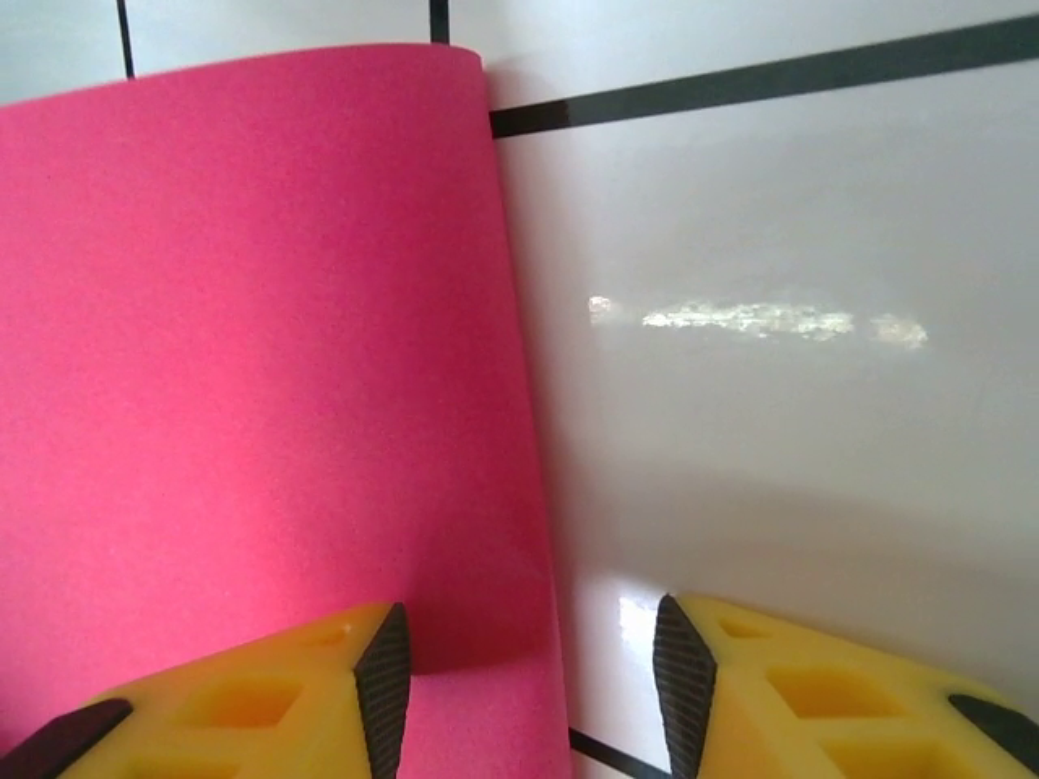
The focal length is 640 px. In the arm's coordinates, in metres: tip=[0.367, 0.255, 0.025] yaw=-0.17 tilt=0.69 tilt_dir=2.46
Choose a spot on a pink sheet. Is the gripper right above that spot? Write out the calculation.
Pink sheet: at (268, 429)
Spot straight below the gripper: (558, 614)
Offset right in the image ≈ -0.036 m
Offset up in the image ≈ 0.030 m
Image right, in the arm's axes = (cos(yaw), sin(yaw)) = (cos(-0.17), sin(-0.17)) = (0.986, -0.169)
Image up, in the arm's axes = (-sin(yaw), cos(yaw)) = (0.169, 0.986)
Move = offset right * image right + offset up * image up = -0.036 * (0.986, -0.169) + 0.030 * (0.169, 0.986) = (-0.030, 0.036) m
Target = tip + move = (0.367, 0.255) + (-0.030, 0.036) = (0.337, 0.291) m
Length of the move = sqrt((-0.030)^2 + 0.036^2) = 0.047 m
Lined up (within 0.02 m)? 0.047 >= 0.02, so no
